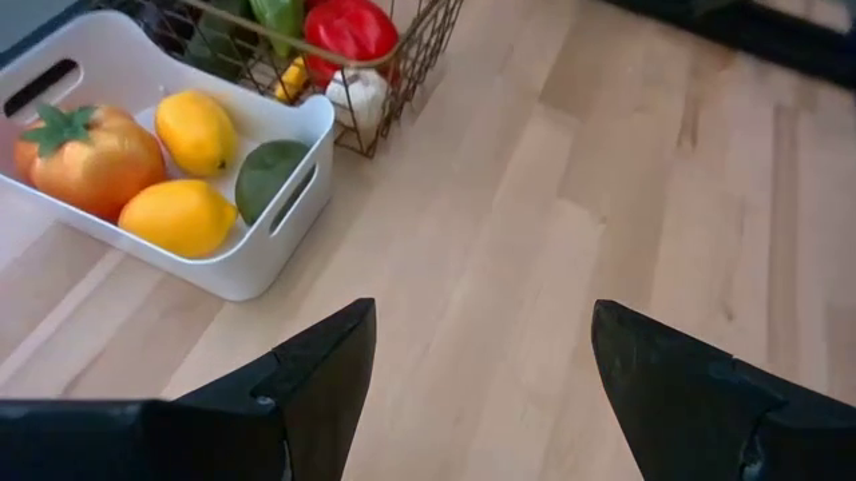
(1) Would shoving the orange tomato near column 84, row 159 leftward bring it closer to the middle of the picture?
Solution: no
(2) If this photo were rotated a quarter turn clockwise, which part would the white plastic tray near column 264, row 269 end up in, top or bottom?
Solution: top
